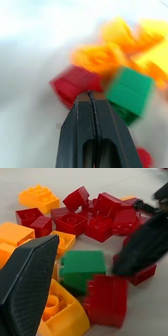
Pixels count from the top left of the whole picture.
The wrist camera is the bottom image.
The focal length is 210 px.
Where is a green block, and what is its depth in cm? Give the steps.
Pixel: (80, 267)
Endpoints: (59, 272), (105, 272)
Size in pixels = 105 - 59 = 46 px
Real size ≈ 4.1 cm
Depth = focal length * real size / size in pixels = 210 * 4.1 / 46 = 18.7 cm
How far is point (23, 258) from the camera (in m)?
0.071
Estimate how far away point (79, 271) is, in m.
0.186
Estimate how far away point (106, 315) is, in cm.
16.1
